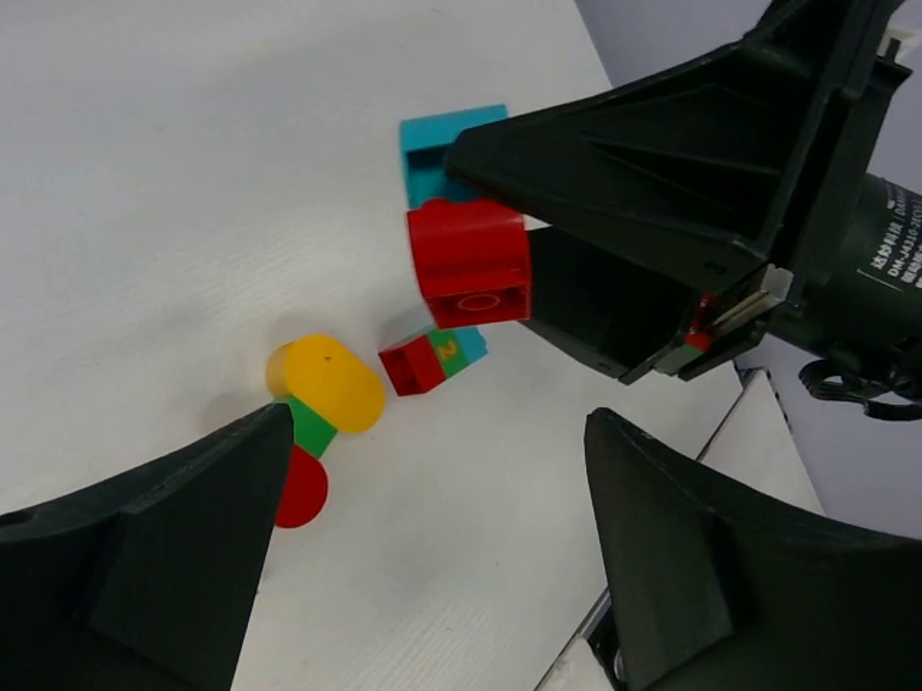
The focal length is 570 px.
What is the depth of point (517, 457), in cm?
41.1
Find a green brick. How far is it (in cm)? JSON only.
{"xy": [442, 341], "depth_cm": 34.7}
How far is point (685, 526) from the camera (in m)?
0.083
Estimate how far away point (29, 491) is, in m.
0.243
